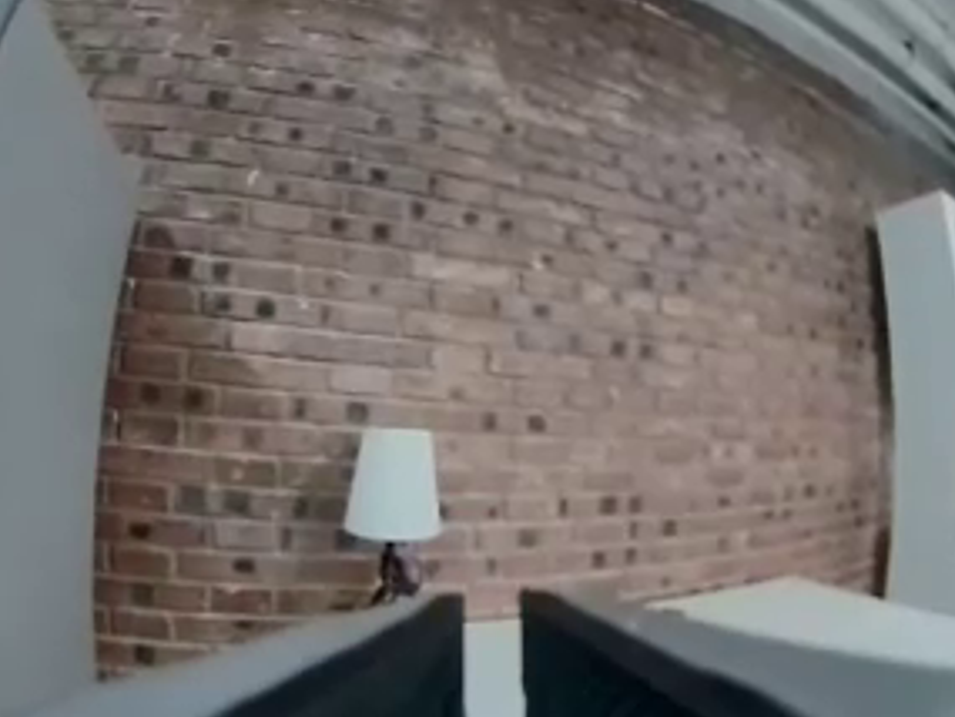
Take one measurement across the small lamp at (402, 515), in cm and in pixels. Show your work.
Actual size ~ 15.2 cm
Edge pixels: (346, 515), (440, 515)
Size in pixels = 440 - 346 = 94 px
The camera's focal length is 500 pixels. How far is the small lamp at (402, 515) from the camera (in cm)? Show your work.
Depth = focal length * actual size / size in pixels = 500 * 15.2 / 94 = 80.9 cm
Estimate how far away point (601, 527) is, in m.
1.043
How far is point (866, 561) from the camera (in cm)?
133.7
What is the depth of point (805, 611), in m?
0.923
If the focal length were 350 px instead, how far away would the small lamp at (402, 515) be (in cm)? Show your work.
Depth = focal length * actual size / size in pixels = 350 * 15.2 / 94 = 56.6 cm
